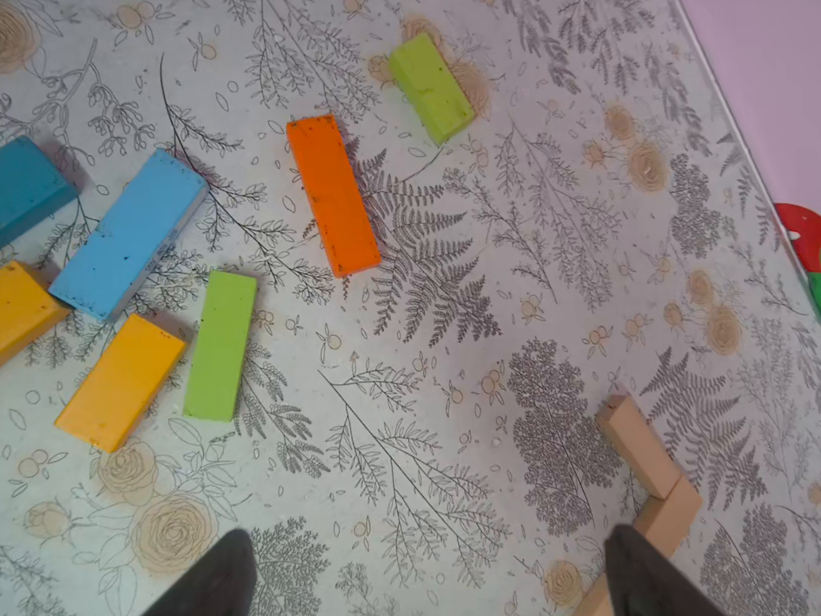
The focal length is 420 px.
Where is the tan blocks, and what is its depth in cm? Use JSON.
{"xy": [646, 450], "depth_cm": 31.4}
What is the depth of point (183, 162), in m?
0.24
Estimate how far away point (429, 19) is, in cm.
30.2
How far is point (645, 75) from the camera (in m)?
0.36
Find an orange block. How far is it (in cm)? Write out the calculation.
Pixel: (332, 196)
Endpoints: (309, 202), (358, 186)
Span in the image = √((358 - 309)² + (202 - 186)²) = 52 px
Physical span ≈ 3.1 cm
Distance from the camera = focal length × physical span / span in the image = 420 × 3.1 / 52 = 25.0 cm
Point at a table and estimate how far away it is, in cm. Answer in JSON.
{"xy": [420, 403], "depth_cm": 27.7}
